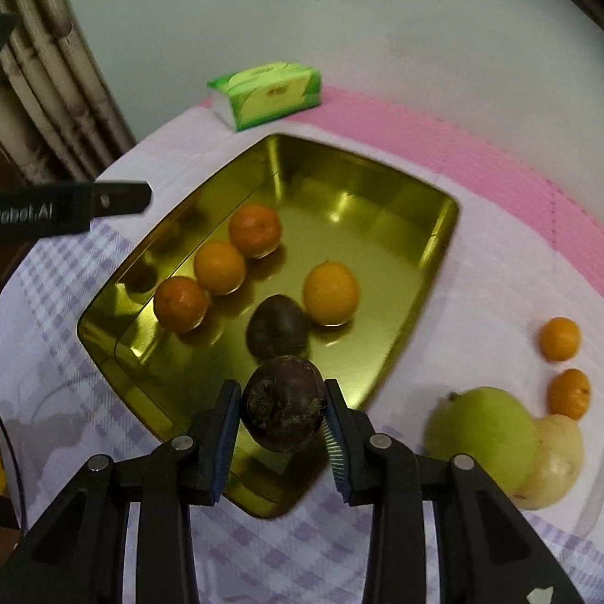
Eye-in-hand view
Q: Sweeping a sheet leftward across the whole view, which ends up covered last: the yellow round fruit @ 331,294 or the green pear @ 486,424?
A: the yellow round fruit
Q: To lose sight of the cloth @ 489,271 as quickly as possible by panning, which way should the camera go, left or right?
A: left
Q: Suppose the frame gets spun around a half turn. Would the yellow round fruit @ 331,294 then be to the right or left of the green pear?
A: right
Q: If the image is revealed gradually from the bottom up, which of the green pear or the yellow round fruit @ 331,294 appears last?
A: the yellow round fruit
